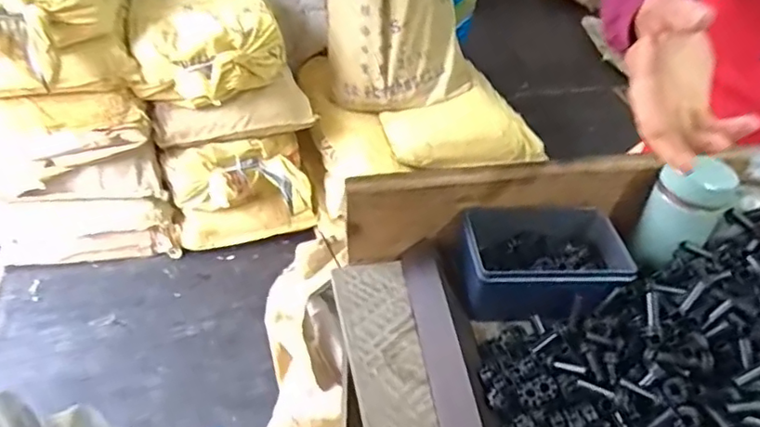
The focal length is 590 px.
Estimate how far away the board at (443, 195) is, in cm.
58.9
